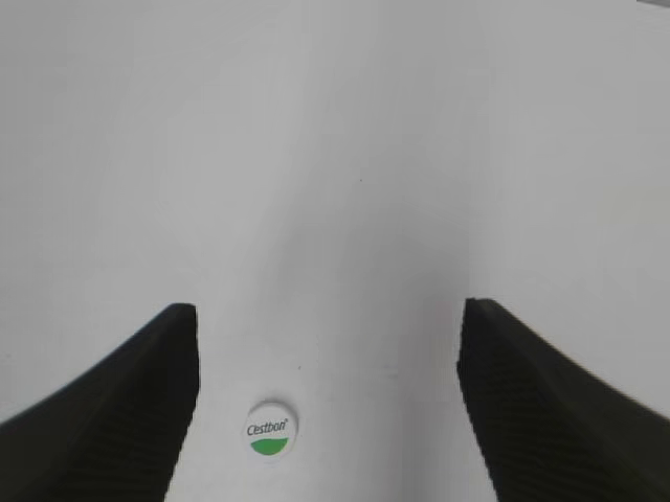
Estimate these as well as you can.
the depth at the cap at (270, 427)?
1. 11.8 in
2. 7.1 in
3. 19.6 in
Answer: 1
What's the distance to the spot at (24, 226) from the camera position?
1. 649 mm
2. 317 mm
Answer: 2
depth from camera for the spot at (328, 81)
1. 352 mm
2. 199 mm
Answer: 1
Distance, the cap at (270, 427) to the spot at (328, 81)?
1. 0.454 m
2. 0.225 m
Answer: 2
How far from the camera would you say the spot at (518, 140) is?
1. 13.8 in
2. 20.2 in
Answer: 1
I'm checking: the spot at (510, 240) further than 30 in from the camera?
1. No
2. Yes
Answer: 1
